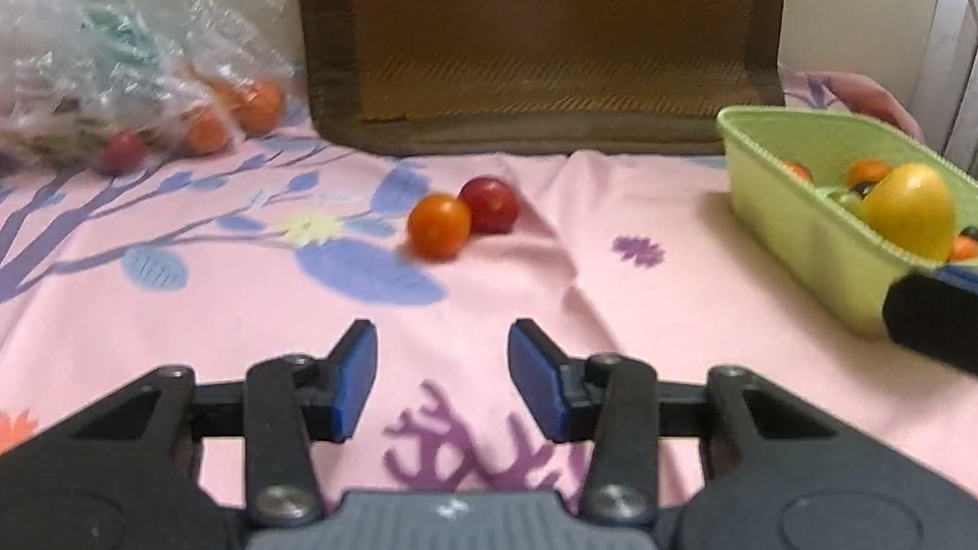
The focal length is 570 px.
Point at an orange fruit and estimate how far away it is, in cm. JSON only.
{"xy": [438, 227], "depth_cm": 24.5}
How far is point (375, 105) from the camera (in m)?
0.402
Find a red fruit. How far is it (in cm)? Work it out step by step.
Position in the image: (489, 204)
Edge pixels: (480, 176), (504, 233)
Apparent size = sqrt((504 - 480)^2 + (233 - 176)^2) = 62 px
Real size ≈ 2.9 cm
Depth = focal length * real size / apparent size = 570 * 2.9 / 62 = 26.7 cm
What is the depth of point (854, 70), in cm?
47.2
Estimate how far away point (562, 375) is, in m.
0.106
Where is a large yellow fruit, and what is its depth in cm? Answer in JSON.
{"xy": [912, 208], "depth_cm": 20.4}
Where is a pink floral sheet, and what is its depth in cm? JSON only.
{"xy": [211, 287], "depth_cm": 22.7}
